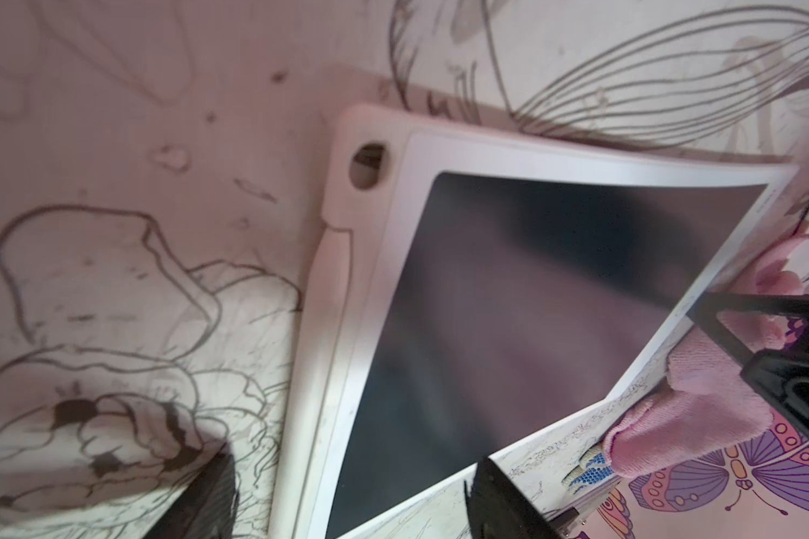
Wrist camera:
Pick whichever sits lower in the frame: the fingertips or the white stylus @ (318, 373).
The fingertips.
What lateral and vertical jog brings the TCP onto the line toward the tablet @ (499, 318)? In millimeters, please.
Right: 47 millimetres, up: 22 millimetres.
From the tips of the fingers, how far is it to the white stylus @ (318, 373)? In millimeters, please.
Approx. 29 millimetres.
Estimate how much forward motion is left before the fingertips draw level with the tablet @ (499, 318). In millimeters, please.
Approx. 36 millimetres.
